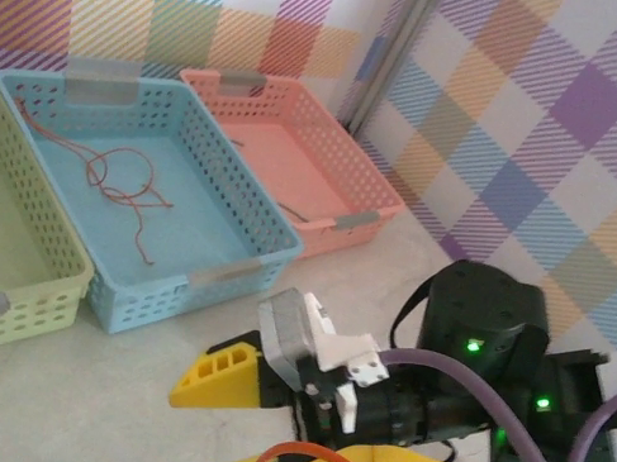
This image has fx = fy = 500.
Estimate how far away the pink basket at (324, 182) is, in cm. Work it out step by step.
Physical size: about 30.1 cm
Edge pixels: (246, 72), (361, 242)
Size in the image = sqrt((361 - 246)^2 + (242 - 72)^2) = 205 px
Depth = focal length * physical size / size in the image = 500 * 30.1 / 205 = 73.4 cm
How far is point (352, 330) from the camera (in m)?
0.617
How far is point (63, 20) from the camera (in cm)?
53.8
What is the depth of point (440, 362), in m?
0.237
